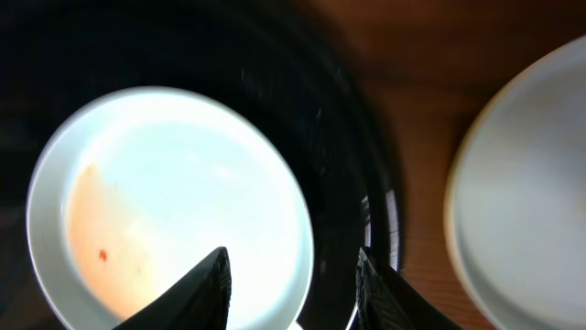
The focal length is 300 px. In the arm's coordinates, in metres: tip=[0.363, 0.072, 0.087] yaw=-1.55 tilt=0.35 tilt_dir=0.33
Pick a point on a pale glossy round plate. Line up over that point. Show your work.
Pale glossy round plate: at (163, 183)
Where the gripper would land: (306, 206)
Offset right in the image: about -0.095 m
Offset up in the image: about 0.012 m
Image right, in the arm's axes = (cos(yaw), sin(yaw)) = (cos(-1.55), sin(-1.55)) = (0.021, -1.000)
Image up, in the arm's axes = (-sin(yaw), cos(yaw)) = (1.000, 0.021)
Move = offset right * image right + offset up * image up = -0.095 * (0.021, -1.000) + 0.012 * (1.000, 0.021) = (0.010, 0.095) m
Goal = tip + move = (0.363, 0.072) + (0.010, 0.095) = (0.373, 0.167) m
Length of the move = sqrt(0.010^2 + 0.095^2) = 0.096 m
Lined up before the move (within 0.02 m)? 0.096 >= 0.02, so no
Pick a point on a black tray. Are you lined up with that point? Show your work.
Black tray: at (231, 50)
Where the gripper would land: (306, 206)
Offset right in the image: about -0.047 m
Offset up in the image: about 0.094 m
Image right, in the arm's axes = (cos(yaw), sin(yaw)) = (cos(-1.55), sin(-1.55)) = (0.021, -1.000)
Image up, in the arm's axes = (-sin(yaw), cos(yaw)) = (1.000, 0.021)
Move = offset right * image right + offset up * image up = -0.047 * (0.021, -1.000) + 0.094 * (1.000, 0.021) = (0.093, 0.049) m
Goal = tip + move = (0.363, 0.072) + (0.093, 0.049) = (0.456, 0.121) m
Length of the move = sqrt(0.093^2 + 0.049^2) = 0.105 m
Lined up (within 0.02 m)? 0.105 >= 0.02, so no
